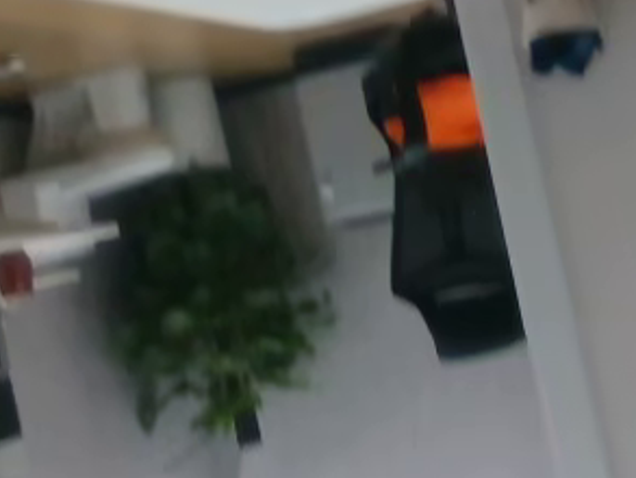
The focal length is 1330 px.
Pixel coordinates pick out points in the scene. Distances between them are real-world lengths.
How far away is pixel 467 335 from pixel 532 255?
1.999 metres

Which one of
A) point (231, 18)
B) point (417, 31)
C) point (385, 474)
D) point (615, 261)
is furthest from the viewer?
point (385, 474)

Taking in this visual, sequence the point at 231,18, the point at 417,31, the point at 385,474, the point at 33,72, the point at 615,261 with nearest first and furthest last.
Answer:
the point at 231,18 → the point at 615,261 → the point at 417,31 → the point at 33,72 → the point at 385,474

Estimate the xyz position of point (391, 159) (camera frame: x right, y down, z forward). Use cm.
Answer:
(18.4, -19.9, 332.6)

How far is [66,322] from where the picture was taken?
478.4 cm

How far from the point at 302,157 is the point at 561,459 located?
3.565m

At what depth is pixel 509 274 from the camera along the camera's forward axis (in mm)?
3314

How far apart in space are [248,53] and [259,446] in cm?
154.6

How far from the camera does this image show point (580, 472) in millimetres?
1566

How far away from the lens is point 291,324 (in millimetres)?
5090

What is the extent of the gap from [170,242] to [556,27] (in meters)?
3.642

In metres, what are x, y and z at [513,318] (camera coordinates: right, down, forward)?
(0.515, 0.211, 3.490)

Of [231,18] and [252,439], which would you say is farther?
[252,439]

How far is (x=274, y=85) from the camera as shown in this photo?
512.5 centimetres

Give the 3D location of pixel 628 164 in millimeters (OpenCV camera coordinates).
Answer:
(357, -86, 1507)

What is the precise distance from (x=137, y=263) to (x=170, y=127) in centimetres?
54.8

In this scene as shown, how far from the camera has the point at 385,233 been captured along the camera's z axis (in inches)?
193.96

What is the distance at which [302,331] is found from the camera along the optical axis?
5.105m

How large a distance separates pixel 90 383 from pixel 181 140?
3.049ft

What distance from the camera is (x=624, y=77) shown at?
1.502 meters

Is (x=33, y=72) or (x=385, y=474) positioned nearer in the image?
(x=33, y=72)

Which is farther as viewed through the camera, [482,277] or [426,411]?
[426,411]

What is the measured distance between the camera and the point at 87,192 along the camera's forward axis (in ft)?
15.582
